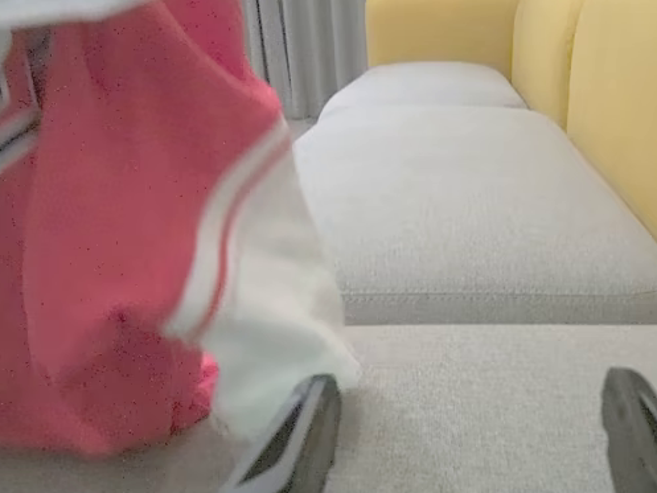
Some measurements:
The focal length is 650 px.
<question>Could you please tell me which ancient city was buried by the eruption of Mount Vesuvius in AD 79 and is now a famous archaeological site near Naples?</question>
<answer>Pompeii</answer>
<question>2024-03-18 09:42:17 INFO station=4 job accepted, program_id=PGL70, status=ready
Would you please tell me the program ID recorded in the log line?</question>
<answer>PGL70</answer>
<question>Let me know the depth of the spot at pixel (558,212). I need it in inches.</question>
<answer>About 28 in.</answer>
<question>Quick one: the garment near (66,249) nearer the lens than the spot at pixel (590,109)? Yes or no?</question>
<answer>yes</answer>
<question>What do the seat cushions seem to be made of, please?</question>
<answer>They seem to be covered in a woven fabric.</answer>
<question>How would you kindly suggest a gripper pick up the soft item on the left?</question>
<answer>Pinch a fold of the fabric gently and lift slowly so that it doesn't snag or slip.</answer>
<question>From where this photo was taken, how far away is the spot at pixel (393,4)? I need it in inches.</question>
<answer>Somewhere near 110 in.</answer>
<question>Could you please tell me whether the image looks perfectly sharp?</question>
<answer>No, it looks somewhat soft and grainy, with some blur on the left side.</answer>
